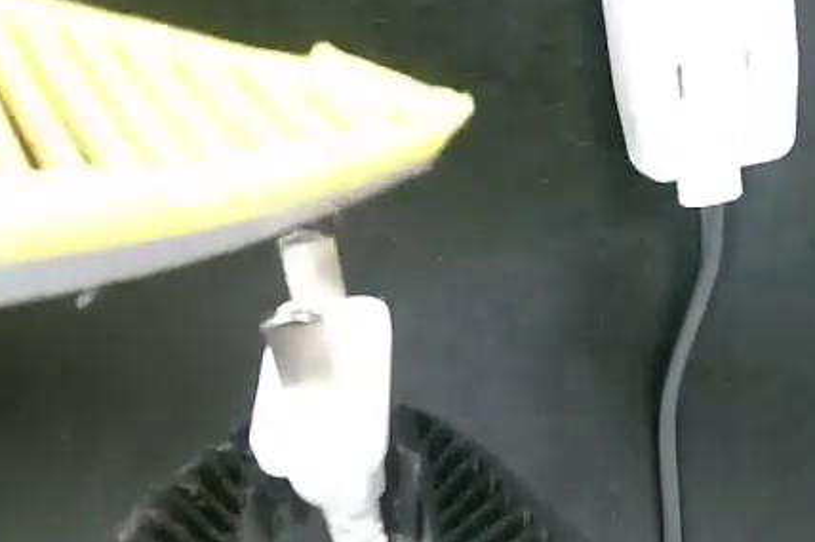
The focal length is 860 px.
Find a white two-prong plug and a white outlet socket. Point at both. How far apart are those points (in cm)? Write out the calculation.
White two-prong plug: pixel (320, 394), depth ≈ 11.5 cm
White outlet socket: pixel (697, 27), depth ≈ 15.5 cm
Difference in the image plane ≈ 8.9 cm
Depth difference = 15.5 - 11.5 = 4.0 cm
Distance = √(difference in the image plane² + depth difference²) = √(8.9² + 4.0²) = 9.8 cm
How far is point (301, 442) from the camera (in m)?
0.12
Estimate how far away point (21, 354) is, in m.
0.20
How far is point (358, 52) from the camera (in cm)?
17.7
